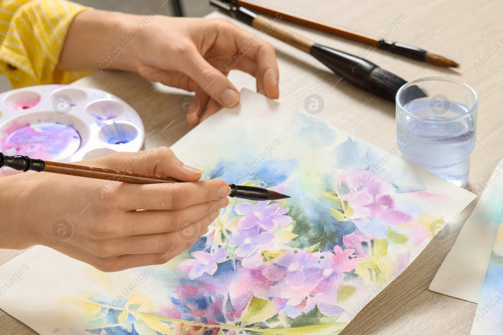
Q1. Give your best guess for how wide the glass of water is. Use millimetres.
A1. 67 mm.

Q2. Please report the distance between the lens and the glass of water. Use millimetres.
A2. 505 mm.

